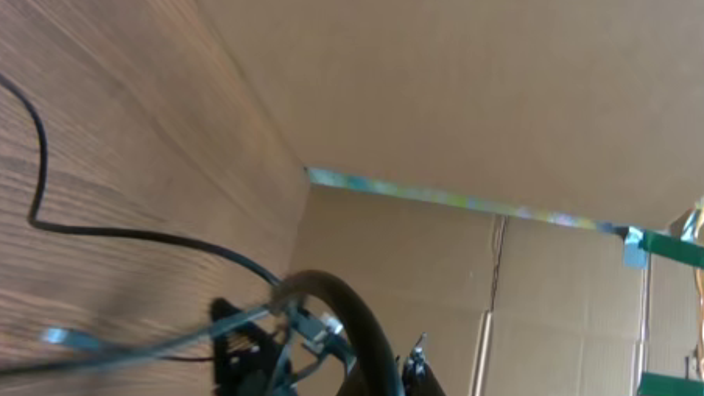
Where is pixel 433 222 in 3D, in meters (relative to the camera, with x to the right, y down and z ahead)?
(0.184, 0.054, 1.121)

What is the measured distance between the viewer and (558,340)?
3.276ft

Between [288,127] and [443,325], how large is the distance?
1.675ft

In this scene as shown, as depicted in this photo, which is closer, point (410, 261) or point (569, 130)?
point (569, 130)

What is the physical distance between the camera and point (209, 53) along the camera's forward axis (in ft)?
2.26

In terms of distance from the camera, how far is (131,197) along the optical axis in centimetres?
58.1

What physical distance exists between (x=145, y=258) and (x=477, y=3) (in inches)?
18.89

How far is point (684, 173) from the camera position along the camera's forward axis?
2.516ft

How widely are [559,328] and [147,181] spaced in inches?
32.54

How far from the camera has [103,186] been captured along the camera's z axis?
0.54m

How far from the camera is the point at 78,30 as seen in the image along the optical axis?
0.48 m

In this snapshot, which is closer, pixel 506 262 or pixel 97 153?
pixel 97 153

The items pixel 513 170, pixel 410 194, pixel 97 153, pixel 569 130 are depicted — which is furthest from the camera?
pixel 410 194

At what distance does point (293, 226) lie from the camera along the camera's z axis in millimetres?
1124

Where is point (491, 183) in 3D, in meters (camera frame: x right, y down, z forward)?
(0.274, -0.029, 0.973)

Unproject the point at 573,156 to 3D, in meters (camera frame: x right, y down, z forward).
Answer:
(0.363, -0.067, 0.797)

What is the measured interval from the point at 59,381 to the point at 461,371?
730mm

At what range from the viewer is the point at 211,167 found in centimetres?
73.9

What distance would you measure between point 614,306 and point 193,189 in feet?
2.77

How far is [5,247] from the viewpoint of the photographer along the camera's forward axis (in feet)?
1.44

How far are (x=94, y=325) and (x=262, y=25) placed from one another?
404 mm

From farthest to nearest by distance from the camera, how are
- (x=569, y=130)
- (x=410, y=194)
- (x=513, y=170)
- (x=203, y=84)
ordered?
1. (x=410, y=194)
2. (x=513, y=170)
3. (x=569, y=130)
4. (x=203, y=84)

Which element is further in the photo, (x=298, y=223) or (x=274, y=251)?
(x=298, y=223)
